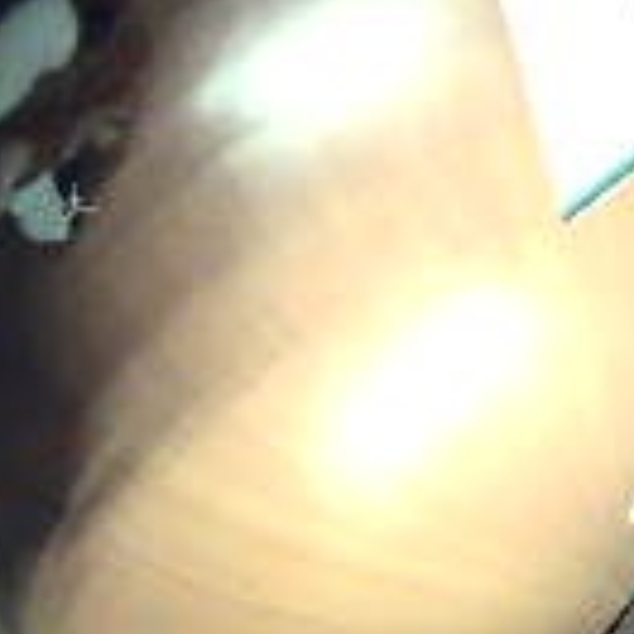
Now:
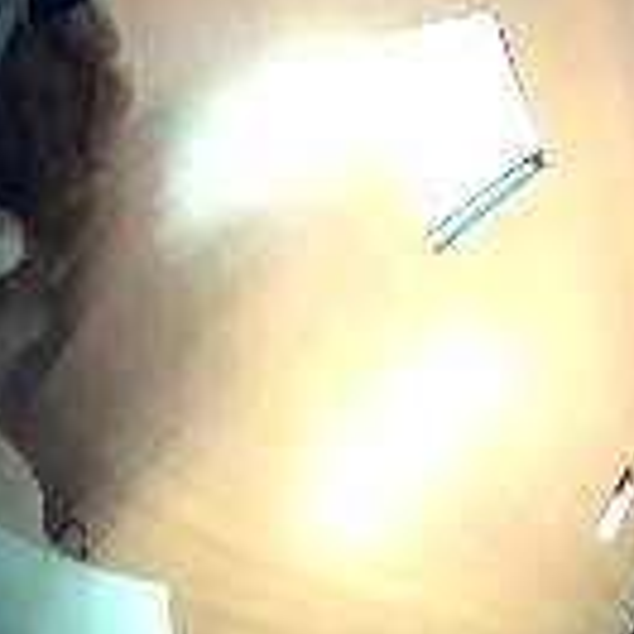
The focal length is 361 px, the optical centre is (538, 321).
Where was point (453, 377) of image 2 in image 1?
[554, 362]
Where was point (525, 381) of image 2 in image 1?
[612, 369]
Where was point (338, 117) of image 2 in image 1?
[489, 45]
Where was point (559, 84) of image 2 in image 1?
out of view
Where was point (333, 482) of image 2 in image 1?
[421, 474]
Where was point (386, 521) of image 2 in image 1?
[462, 510]
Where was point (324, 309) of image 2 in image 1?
[444, 281]
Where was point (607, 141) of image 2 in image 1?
out of view
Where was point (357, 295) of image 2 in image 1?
[482, 266]
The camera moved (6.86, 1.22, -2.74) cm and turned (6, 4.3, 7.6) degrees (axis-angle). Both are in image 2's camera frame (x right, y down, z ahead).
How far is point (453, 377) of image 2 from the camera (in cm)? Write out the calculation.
Same point in image 1: (554, 362)
Lens distortion: small
Without the rotation = (554, 362) rotated by (-6, -4.3, -7.6) degrees = (535, 400)
Parallax in x = 535 - 453 = 82 px
Pixels from centre = 535 - 538 = -3 px
Depth = (focal length * move right - pixels from centre * move ahead) / parallax = (361 * 6.86 - (-3) * (-2.74)) / 82 = (2476.46 - 8.22) / 82 = 2468.24 / 82 = 30.1 cm
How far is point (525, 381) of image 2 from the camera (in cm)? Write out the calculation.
Same point in image 1: (612, 369)
Lens distortion: small
Without the rotation = (612, 369) rotated by (-6, -4.3, -7.6) degrees = (593, 399)
Parallax in x = 593 - 525 = 68 px
Pixels from centre = 593 - 538 = 55 px
Depth = (focal length * move right - pixels from centre * move ahead) / parallax = (361 * 6.86 - 55 * (-2.74)) / 68 = (2476.46 - (-150.7)) / 68 = 2627.16 / 68 = 38.6 cm
